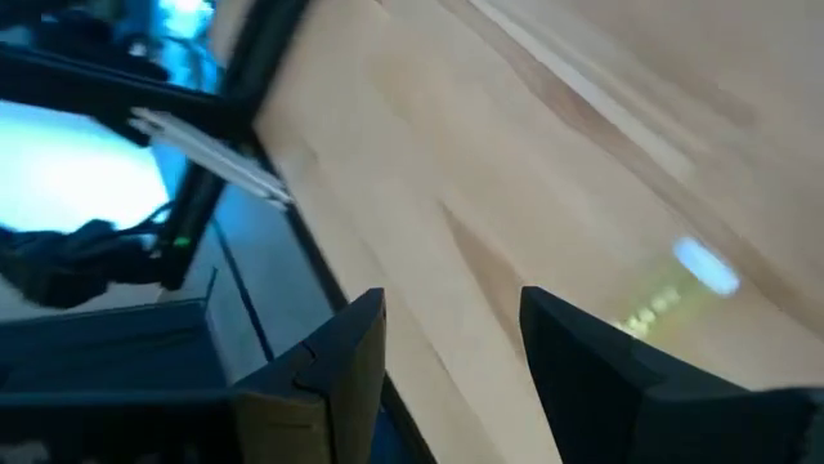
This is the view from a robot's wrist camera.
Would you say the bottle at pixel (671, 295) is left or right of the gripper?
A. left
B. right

B

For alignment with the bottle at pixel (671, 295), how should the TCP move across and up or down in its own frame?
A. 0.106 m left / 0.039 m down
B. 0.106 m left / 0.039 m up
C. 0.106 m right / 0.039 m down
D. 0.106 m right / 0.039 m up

C

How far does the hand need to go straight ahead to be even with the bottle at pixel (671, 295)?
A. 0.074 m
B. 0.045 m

A

